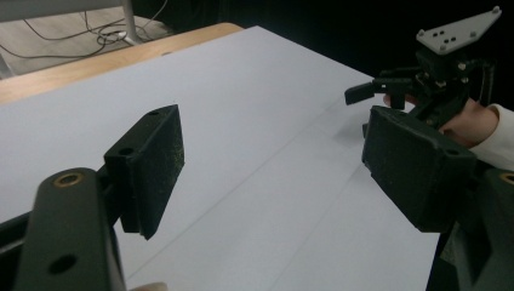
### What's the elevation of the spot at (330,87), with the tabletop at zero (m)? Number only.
0.000

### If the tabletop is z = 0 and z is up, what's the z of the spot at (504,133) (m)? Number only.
0.076

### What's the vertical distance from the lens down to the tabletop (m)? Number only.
0.232

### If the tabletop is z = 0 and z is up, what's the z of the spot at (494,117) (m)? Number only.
0.087

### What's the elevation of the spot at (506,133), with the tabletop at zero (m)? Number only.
0.077

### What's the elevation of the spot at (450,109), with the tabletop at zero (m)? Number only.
0.094

